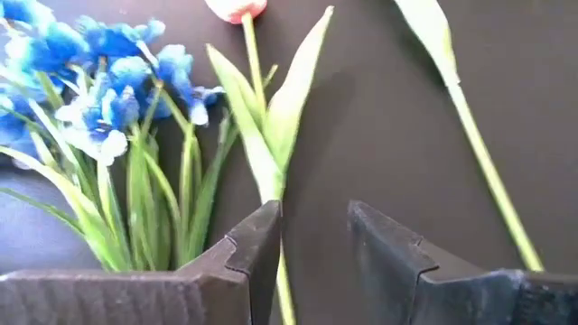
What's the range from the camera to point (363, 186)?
about 0.153 meters
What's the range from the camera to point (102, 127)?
about 0.140 meters
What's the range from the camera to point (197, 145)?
about 0.155 meters
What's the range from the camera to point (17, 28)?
about 0.158 meters
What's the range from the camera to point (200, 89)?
about 0.157 meters
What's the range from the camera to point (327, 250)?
about 0.150 meters
